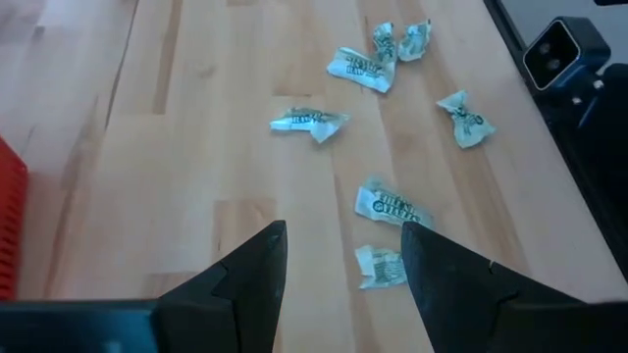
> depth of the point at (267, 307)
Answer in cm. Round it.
8 centimetres.
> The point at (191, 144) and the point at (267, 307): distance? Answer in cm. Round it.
19 centimetres.
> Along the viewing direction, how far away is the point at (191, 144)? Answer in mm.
244 millimetres.
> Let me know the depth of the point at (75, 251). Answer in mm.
204 millimetres.
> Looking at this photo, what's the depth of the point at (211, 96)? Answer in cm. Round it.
27 centimetres.
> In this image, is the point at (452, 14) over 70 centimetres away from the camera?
No.
